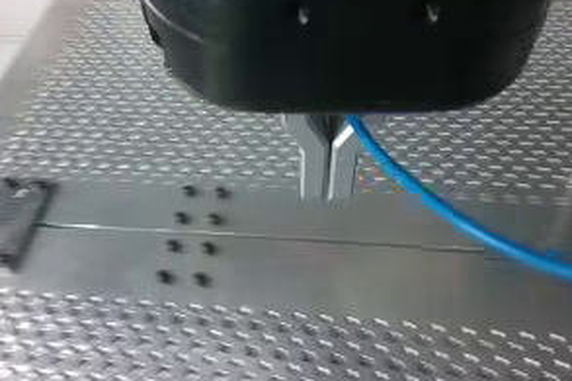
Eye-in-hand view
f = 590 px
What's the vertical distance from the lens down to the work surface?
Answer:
approximately 39.9 centimetres
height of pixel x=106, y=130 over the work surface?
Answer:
approximately 0.0 centimetres
